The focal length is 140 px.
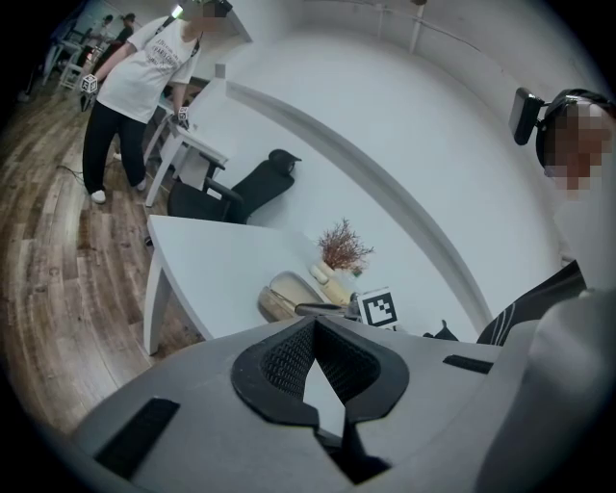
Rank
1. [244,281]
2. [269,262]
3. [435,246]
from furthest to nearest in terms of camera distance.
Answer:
[435,246] → [269,262] → [244,281]

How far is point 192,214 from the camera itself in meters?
0.745

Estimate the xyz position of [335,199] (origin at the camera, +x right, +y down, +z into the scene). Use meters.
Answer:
(0.183, -0.349, 1.070)

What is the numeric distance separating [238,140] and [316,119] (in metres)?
0.871

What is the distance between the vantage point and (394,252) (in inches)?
39.18

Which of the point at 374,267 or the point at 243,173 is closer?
the point at 374,267

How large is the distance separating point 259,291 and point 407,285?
1109mm

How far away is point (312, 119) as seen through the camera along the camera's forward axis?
0.949 m

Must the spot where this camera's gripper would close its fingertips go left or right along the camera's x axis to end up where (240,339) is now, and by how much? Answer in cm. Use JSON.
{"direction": "left", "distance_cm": 4.8}

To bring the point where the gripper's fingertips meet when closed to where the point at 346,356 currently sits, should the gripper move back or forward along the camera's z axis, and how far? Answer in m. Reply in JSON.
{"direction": "back", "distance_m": 0.041}

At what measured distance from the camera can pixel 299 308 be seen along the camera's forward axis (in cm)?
27.8

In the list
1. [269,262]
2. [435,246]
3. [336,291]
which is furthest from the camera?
[435,246]

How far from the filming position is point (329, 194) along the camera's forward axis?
42.41 inches

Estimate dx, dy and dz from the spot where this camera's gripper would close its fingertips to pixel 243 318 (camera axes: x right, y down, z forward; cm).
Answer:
(-12.3, 7.2, 11.2)

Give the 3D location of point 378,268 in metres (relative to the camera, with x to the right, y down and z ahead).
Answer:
(0.505, 0.170, 1.028)

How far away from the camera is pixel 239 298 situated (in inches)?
9.69

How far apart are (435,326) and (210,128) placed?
10.555 feet

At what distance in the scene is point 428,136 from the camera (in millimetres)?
741

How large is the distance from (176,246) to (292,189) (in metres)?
1.044

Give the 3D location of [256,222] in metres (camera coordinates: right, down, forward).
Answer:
(-0.482, -0.200, 1.228)

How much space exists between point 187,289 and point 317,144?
4.253 ft

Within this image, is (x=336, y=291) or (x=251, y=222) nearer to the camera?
(x=336, y=291)

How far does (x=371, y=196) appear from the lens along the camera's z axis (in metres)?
1.011

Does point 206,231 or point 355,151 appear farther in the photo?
point 355,151

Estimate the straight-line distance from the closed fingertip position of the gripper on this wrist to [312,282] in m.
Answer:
0.448

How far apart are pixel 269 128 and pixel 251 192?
28.91 inches

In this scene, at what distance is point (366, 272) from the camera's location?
41.39 inches
